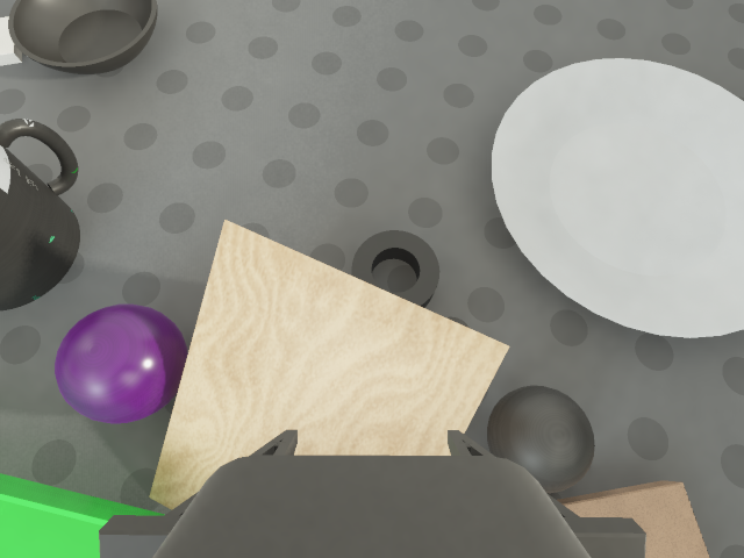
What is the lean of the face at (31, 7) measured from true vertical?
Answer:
29 degrees
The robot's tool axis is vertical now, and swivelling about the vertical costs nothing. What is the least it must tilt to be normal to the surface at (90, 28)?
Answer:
0 degrees
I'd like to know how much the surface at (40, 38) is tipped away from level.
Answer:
49 degrees
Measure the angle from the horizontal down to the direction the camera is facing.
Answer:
69 degrees
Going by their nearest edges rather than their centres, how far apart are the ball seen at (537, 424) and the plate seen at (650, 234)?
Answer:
2.4 in
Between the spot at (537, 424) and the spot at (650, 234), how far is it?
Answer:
7.3 in
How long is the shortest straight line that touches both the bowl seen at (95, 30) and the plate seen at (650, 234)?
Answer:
11.0 in
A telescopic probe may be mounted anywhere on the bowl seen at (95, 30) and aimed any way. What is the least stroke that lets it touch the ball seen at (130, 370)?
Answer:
7.9 in
